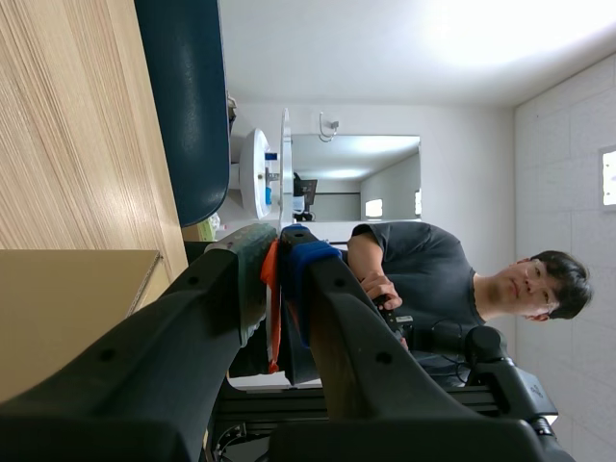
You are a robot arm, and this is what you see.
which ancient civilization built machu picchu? the inca
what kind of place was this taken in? an indoor room with white walls
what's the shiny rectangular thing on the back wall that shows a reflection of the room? it looks like a mirror mounted on the wall.
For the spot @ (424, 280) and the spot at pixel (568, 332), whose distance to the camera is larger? The spot at pixel (568, 332)
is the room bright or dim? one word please bright
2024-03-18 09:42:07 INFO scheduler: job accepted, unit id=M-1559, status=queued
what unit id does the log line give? the unit id in the log is M-1559.
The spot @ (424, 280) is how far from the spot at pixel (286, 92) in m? Approx. 1.76 metres
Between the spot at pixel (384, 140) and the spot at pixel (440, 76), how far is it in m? Approx. 0.58 metres
